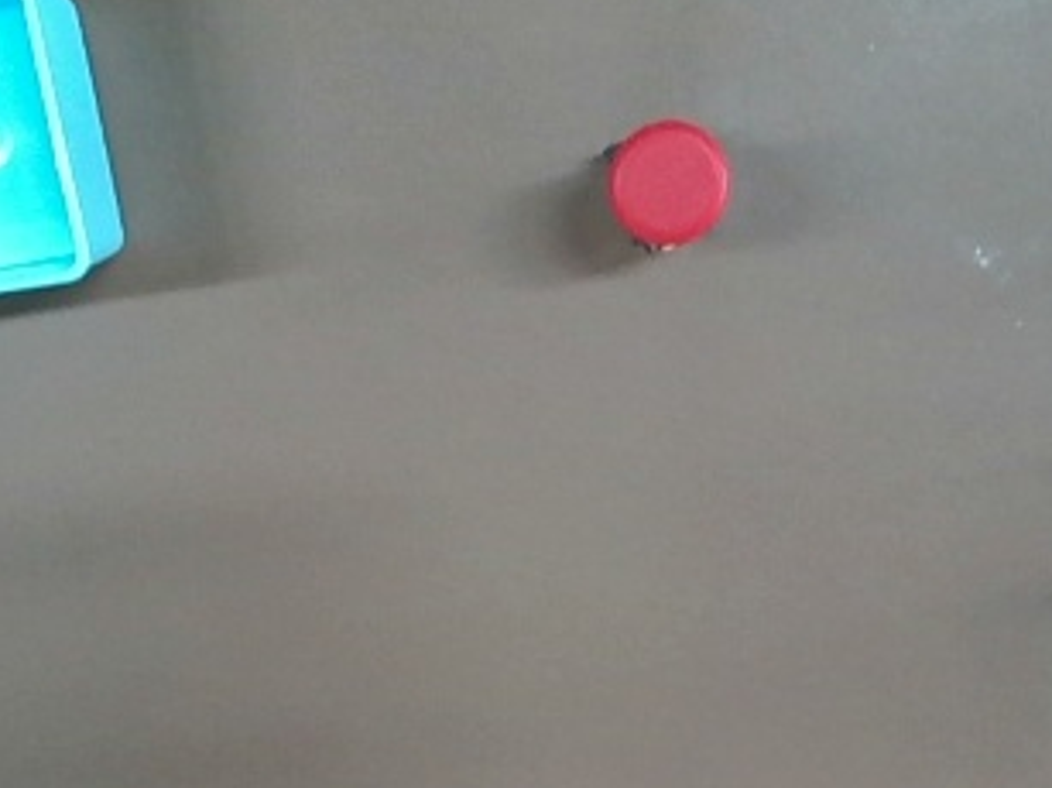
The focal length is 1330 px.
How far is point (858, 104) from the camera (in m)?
0.49
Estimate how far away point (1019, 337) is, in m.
0.51
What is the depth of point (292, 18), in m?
0.48
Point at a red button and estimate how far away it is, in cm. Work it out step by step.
Location: (666, 169)
Edges: (668, 121), (668, 248)
Apparent size = 248 − 121 = 127 px
Real size ≈ 3.9 cm
Distance = focal length × real size ÷ apparent size = 1330 × 3.9 ÷ 127 = 40.8 cm
